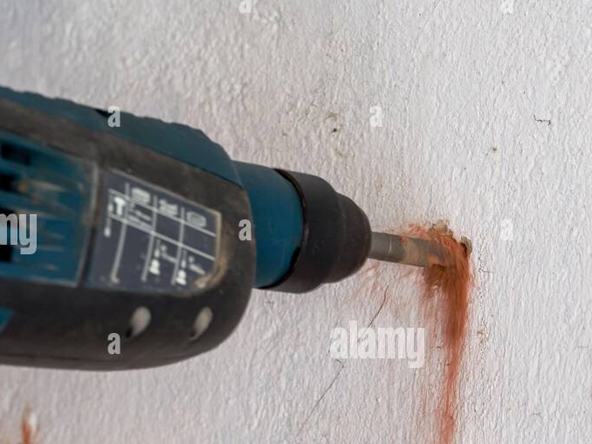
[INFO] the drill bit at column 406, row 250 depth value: 0.823 m
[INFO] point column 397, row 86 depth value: 0.869 m
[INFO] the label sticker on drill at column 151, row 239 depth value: 0.706 m
